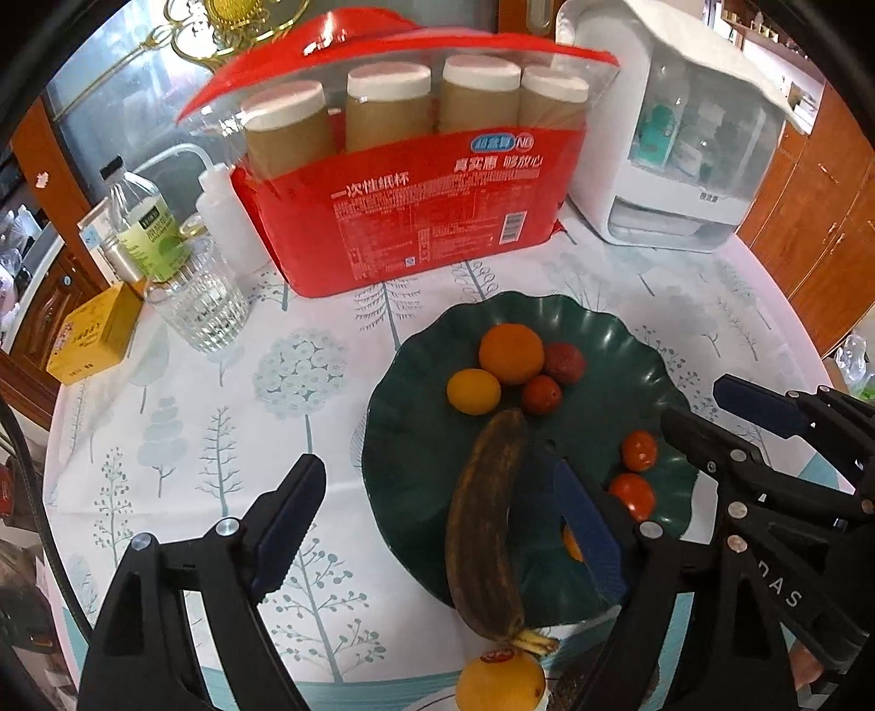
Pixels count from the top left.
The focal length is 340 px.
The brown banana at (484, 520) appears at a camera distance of 6.6in.
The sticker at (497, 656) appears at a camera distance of 5.5in.
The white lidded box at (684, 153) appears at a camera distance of 8.9in.
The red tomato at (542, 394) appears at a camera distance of 8.5in.
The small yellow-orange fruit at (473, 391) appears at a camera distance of 8.6in.
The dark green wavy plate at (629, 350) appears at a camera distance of 9.5in.
